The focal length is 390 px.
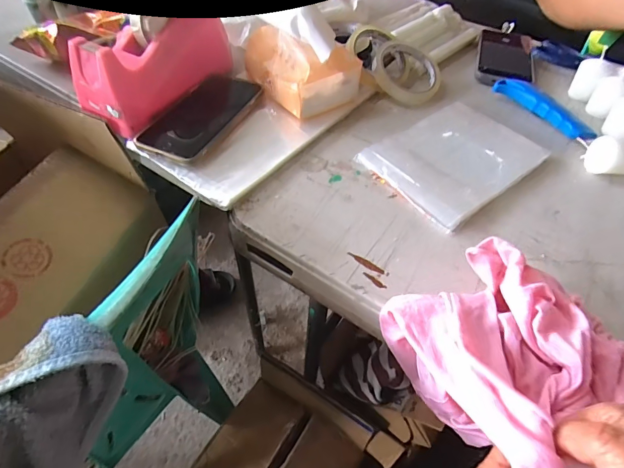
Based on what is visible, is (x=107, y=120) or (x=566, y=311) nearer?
(x=566, y=311)

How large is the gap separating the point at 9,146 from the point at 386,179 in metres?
0.566

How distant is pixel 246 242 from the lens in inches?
15.08

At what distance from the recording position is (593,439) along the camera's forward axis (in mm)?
187

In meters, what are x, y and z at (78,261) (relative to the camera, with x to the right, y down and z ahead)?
(-0.273, 0.033, 0.460)

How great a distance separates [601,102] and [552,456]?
48.7cm

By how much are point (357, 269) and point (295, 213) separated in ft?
0.279

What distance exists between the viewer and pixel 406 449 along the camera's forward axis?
63.7 cm

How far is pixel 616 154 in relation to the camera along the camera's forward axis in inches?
16.47

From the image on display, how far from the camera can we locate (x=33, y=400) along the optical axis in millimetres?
224

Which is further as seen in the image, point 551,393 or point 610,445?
point 551,393

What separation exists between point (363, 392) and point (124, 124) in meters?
0.514

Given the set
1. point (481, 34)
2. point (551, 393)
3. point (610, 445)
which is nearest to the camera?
point (610, 445)

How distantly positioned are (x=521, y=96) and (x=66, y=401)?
567mm

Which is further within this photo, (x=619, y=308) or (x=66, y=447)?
(x=619, y=308)

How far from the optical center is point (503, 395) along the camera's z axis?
21.9cm

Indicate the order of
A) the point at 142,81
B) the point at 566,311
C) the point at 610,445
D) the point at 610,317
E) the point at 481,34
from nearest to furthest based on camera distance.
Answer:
1. the point at 610,445
2. the point at 566,311
3. the point at 610,317
4. the point at 142,81
5. the point at 481,34

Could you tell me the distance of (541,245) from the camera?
0.366 m

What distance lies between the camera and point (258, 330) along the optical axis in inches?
36.24

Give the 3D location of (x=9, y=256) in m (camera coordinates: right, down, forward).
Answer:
(-0.330, 0.024, 0.430)

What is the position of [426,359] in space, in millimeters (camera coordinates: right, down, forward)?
(81, 88, 277)

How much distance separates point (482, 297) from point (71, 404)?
0.288 metres

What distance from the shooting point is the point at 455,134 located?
458mm
